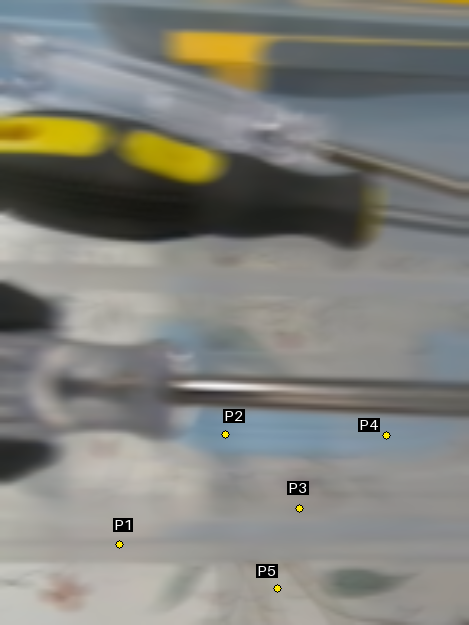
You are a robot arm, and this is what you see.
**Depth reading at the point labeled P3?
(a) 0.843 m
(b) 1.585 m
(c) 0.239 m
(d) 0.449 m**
c

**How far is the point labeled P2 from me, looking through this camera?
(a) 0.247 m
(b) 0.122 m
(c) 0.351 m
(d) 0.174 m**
a

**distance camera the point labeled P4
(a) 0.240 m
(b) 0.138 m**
a

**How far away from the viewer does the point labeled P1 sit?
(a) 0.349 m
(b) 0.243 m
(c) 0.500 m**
b

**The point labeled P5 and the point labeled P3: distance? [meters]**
0.036 m

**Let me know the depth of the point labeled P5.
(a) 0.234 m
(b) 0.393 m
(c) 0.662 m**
a

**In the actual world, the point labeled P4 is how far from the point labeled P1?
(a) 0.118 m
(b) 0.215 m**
a

